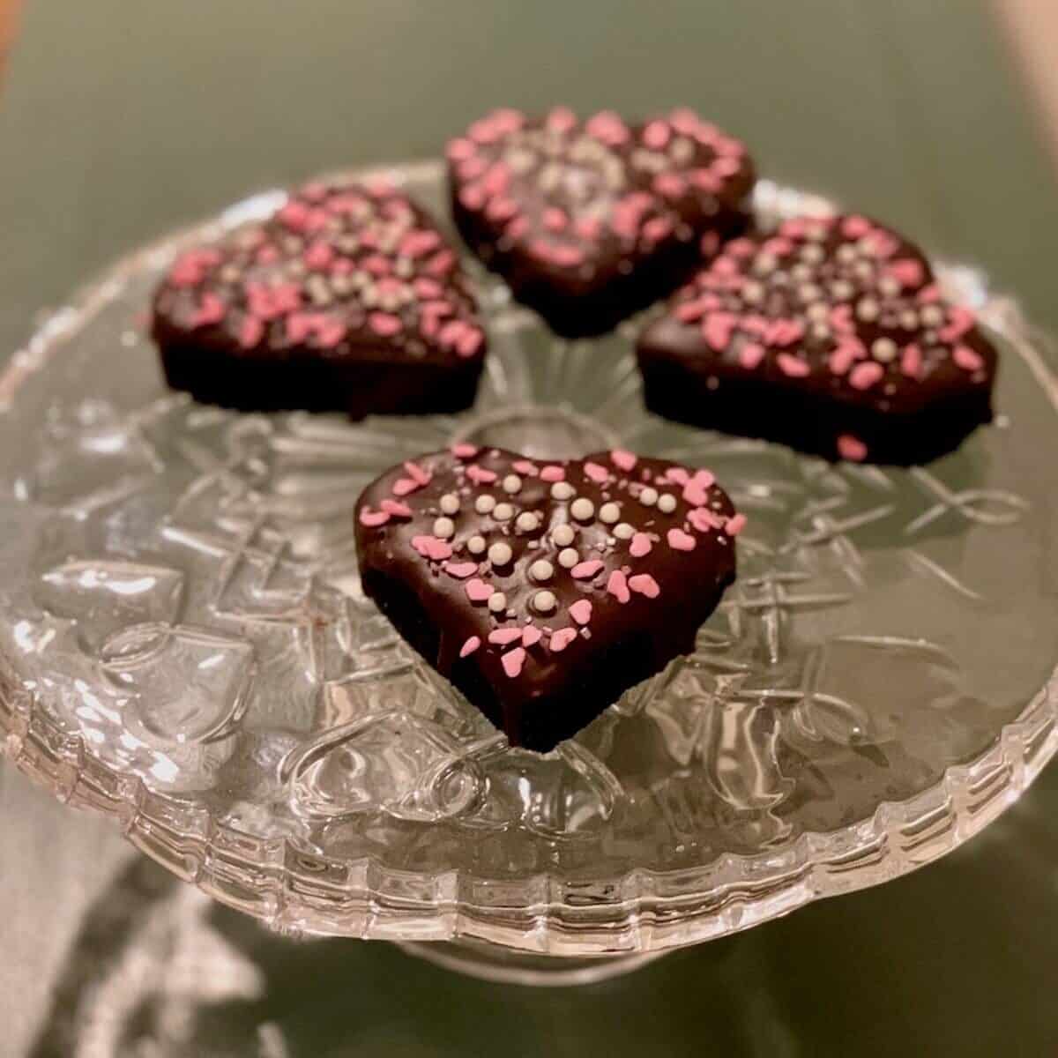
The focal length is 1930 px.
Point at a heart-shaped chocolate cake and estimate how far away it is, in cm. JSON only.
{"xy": [547, 575], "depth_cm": 36.0}
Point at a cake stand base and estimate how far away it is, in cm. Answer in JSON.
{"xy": [524, 963], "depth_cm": 39.2}
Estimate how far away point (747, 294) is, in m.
0.419
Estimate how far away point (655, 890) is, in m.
0.331
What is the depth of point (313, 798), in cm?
34.4
